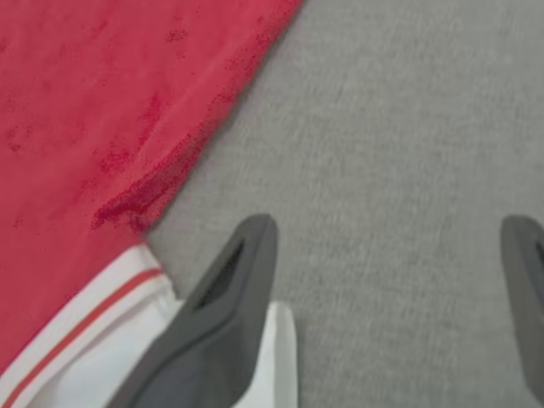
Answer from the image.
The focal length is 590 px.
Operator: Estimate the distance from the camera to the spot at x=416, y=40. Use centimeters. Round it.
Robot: About 26 cm.
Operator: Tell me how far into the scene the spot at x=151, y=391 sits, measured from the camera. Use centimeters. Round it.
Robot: About 8 cm.
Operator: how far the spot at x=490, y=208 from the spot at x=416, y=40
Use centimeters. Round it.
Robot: About 10 cm.
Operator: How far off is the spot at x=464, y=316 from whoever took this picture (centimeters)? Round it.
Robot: About 18 cm.
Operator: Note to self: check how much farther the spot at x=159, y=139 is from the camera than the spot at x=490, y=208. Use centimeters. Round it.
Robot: About 3 cm.
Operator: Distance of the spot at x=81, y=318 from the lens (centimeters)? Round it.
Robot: About 18 cm.
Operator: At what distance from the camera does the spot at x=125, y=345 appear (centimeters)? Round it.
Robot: About 18 cm.
